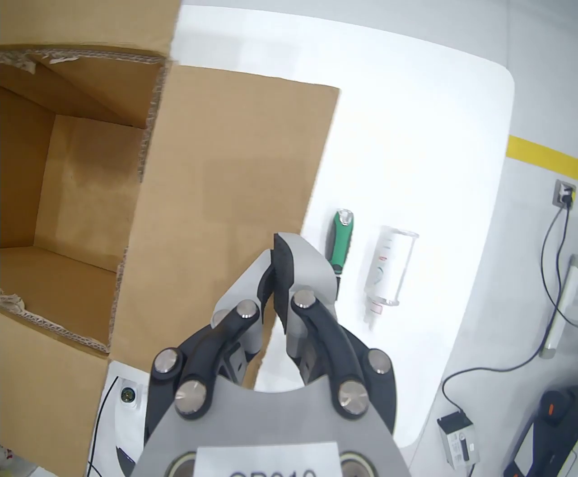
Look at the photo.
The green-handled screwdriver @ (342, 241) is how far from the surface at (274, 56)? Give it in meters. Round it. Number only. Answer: 0.28
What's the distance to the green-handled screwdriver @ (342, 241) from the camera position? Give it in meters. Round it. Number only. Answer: 0.28
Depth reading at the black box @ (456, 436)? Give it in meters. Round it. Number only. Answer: 0.78
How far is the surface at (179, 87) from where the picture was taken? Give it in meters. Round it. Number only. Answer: 0.14
